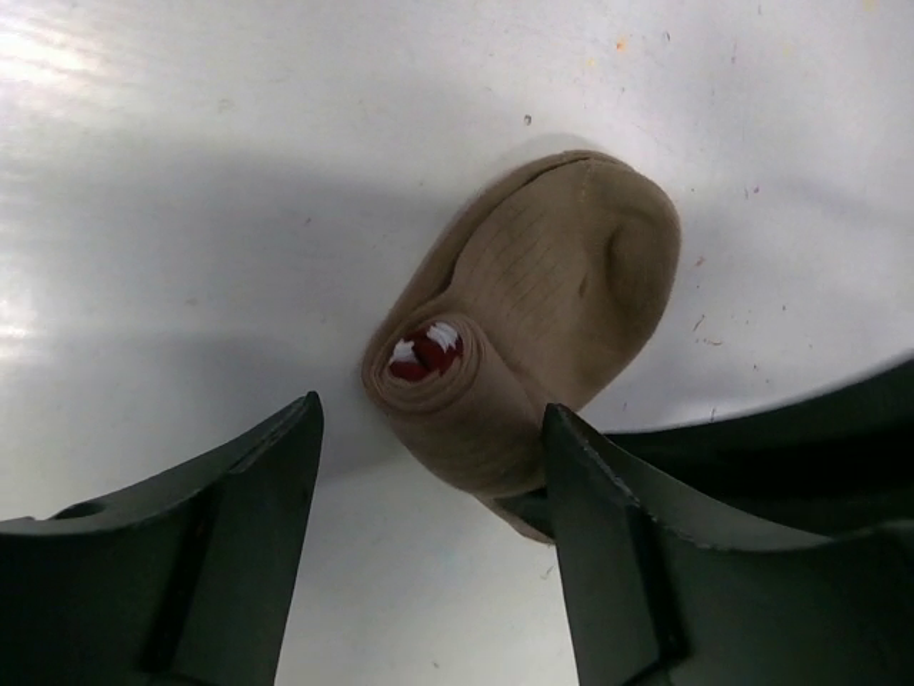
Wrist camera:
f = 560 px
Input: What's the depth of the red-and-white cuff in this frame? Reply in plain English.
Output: 6 in from the camera.
